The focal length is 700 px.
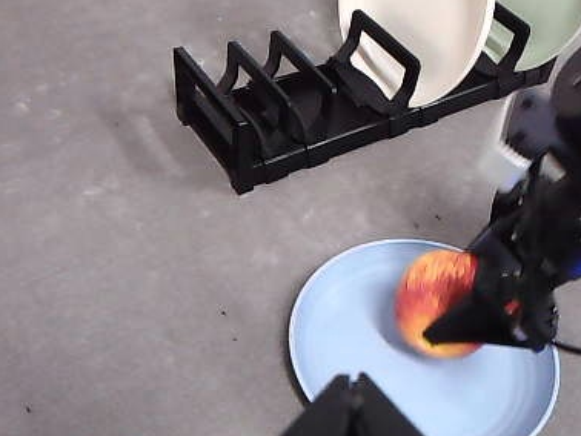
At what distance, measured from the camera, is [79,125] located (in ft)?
2.188

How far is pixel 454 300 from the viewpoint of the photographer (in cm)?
46.1

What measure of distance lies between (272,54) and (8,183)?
269 millimetres

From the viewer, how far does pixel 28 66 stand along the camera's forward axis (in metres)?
0.722

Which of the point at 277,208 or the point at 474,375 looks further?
the point at 277,208

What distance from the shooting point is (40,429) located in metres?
0.461

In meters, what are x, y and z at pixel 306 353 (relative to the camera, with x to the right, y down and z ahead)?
(0.011, 0.098, 0.498)

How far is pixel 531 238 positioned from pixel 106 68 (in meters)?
0.483

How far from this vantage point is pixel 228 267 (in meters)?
0.563

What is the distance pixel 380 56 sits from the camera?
2.340ft

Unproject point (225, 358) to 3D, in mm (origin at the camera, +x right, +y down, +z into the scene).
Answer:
(-47, 102, 504)

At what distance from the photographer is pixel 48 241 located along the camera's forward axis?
56.9 cm

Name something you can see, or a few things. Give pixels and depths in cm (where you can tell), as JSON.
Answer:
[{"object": "blue plate", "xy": [355, 338], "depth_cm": 51.5}, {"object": "dark grey table", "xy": [34, 240], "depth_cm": 56.9}, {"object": "black plate rack", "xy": [295, 102]}]

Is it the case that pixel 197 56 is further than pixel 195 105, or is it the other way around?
pixel 197 56

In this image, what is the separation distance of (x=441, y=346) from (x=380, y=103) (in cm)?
28.8

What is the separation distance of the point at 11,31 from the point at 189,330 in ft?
1.381

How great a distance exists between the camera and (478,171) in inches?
25.98

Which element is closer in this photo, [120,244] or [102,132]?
[120,244]
